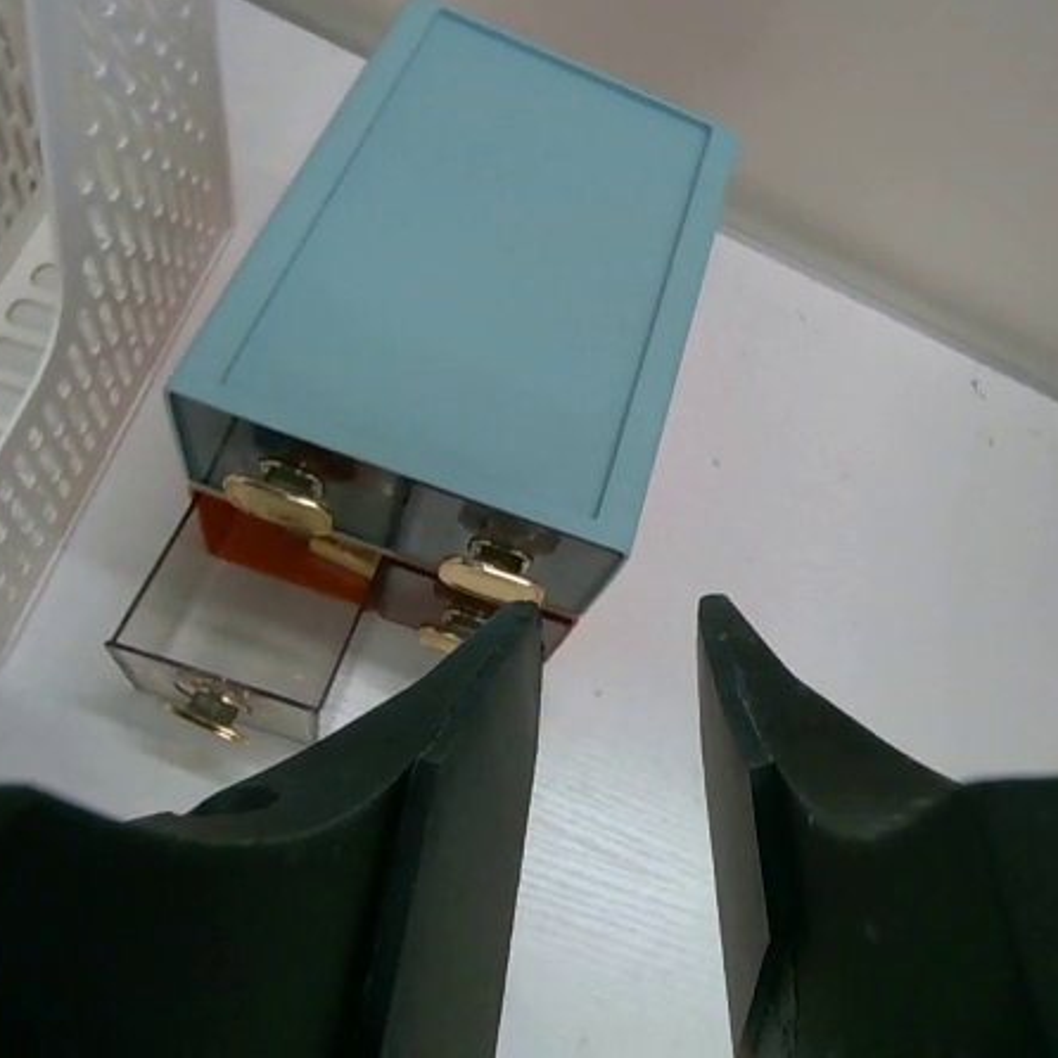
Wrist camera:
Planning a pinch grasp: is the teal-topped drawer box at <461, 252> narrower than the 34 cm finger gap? yes
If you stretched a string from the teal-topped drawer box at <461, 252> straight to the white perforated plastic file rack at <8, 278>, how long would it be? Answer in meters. My estimate is 0.250 m.
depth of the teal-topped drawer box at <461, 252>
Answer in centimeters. Roughly 36.1 cm.
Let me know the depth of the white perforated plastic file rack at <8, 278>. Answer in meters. Roughly 0.444 m.
